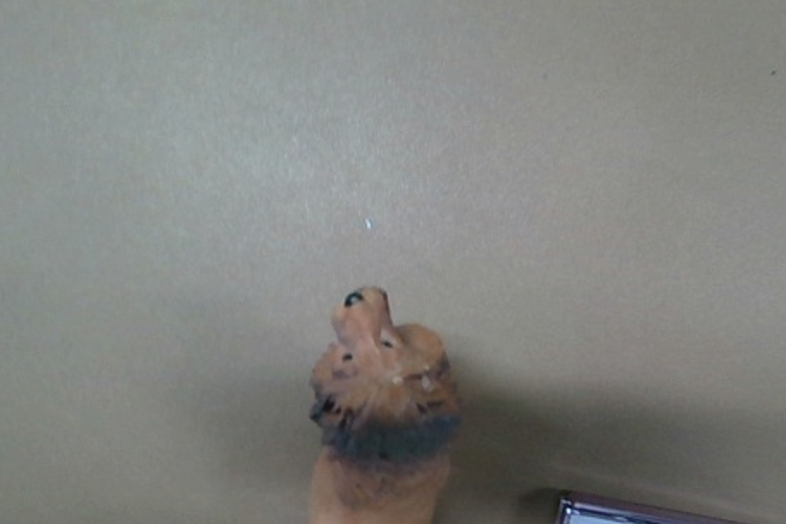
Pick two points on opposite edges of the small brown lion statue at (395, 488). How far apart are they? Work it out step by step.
True size ≈ 3.0 cm
Edges: (313, 485), (442, 491)
Apparent size = √((442 − 313)² + (491 − 485)²) = 129 px
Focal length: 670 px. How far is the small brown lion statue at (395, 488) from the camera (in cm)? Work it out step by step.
Distance = focal length × true size / apparent size = 670 × 3.0 / 129 = 15.6 cm
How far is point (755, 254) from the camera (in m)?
0.20
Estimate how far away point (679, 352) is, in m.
0.21
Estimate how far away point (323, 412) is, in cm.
13.5
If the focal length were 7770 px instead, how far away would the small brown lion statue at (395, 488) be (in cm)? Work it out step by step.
Distance = focal length × true size / apparent size = 7770 × 3.0 / 129 = 180.7 cm
